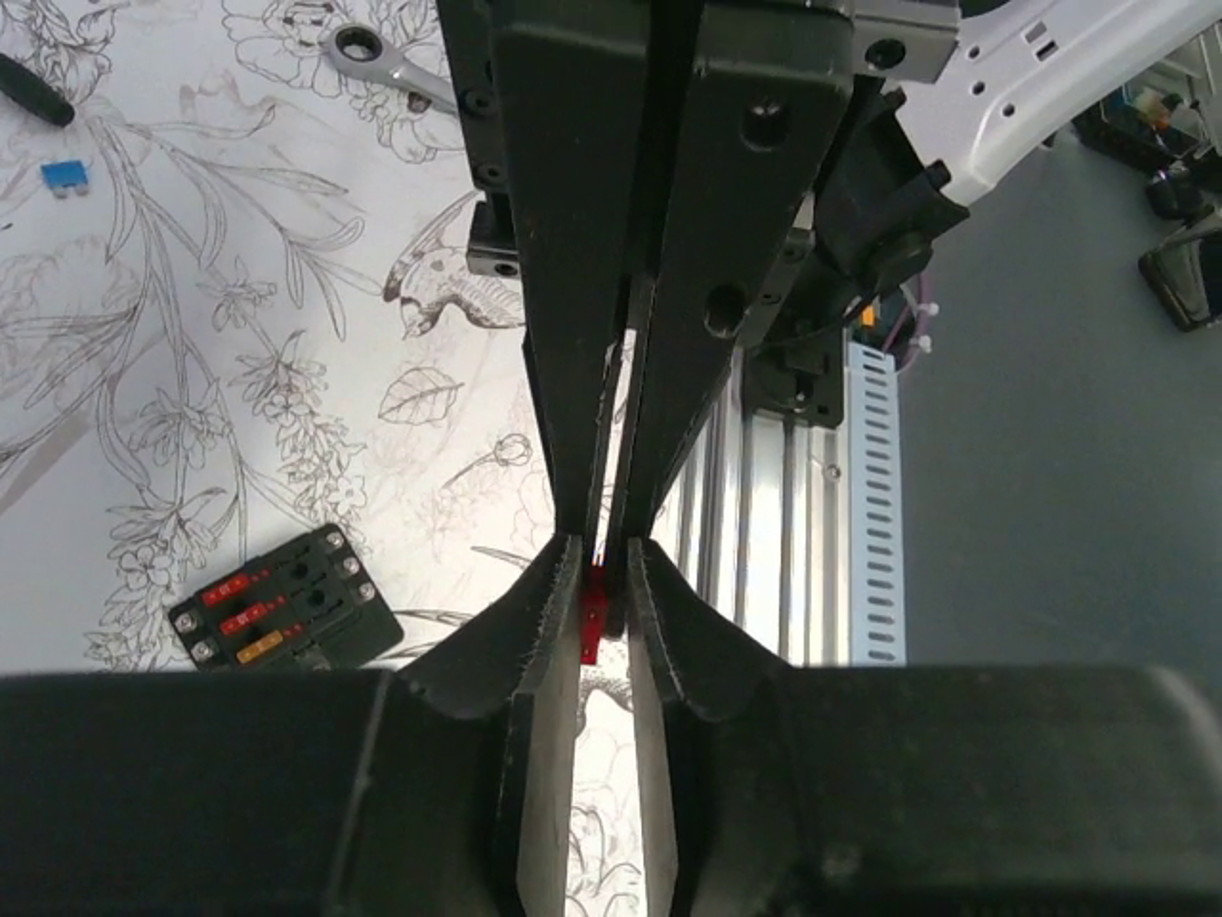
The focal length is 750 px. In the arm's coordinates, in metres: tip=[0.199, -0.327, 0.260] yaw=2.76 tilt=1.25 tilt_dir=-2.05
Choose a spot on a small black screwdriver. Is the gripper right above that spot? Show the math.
Small black screwdriver: at (52, 106)
Going straight down, the gripper lands at: (454, 666)
Gap right in the picture ≈ -0.234 m
Gap up in the picture ≈ 0.279 m
Picture right, in the arm's axes = (cos(yaw), sin(yaw)) = (cos(2.76), sin(2.76)) = (-0.928, 0.372)
Picture up, in the arm's axes = (-sin(yaw), cos(yaw)) = (-0.372, -0.928)
Move = gap right · picture right + gap up · picture up = -0.234 · (-0.928, 0.372) + 0.279 · (-0.372, -0.928) = (0.113, -0.346) m
Goal = tip + move = (0.199, -0.327) + (0.113, -0.346) = (0.312, -0.673) m
Distance to move = √(0.113² + (-0.346)²) = 0.364 m
Lined up (within 0.02 m)? 0.364 ≥ 0.02, so no
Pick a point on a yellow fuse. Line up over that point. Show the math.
Yellow fuse: at (273, 639)
Going straight down, the gripper lands at: (454, 666)
Gap right in the picture ≈ -0.082 m
Gap up in the picture ≈ 0.007 m
Picture right, in the arm's axes = (cos(yaw), sin(yaw)) = (cos(2.76), sin(2.76)) = (-0.928, 0.372)
Picture up, in the arm's axes = (-sin(yaw), cos(yaw)) = (-0.372, -0.928)
Move = gap right · picture right + gap up · picture up = -0.082 · (-0.928, 0.372) + 0.007 · (-0.372, -0.928) = (0.073, -0.037) m
Goal = tip + move = (0.199, -0.327) + (0.073, -0.037) = (0.272, -0.364) m
Distance to move = √(0.073² + (-0.037)²) = 0.082 m
Lined up to begin with (within 0.02 m)? 0.082 ≥ 0.02, so no
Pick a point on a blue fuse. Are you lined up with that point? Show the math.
Blue fuse: at (62, 176)
Going straight down, the gripper lands at: (454, 666)
Gap right in the picture ≈ -0.226 m
Gap up in the picture ≈ 0.244 m
Picture right, in the arm's axes = (cos(yaw), sin(yaw)) = (cos(2.76), sin(2.76)) = (-0.928, 0.372)
Picture up, in the arm's axes = (-sin(yaw), cos(yaw)) = (-0.372, -0.928)
Move = gap right · picture right + gap up · picture up = -0.226 · (-0.928, 0.372) + 0.244 · (-0.372, -0.928) = (0.119, -0.311) m
Goal = tip + move = (0.199, -0.327) + (0.119, -0.311) = (0.318, -0.638) m
Distance to move = √(0.119² + (-0.311)²) = 0.333 m
Lined up (within 0.02 m)? 0.333 ≥ 0.02, so no
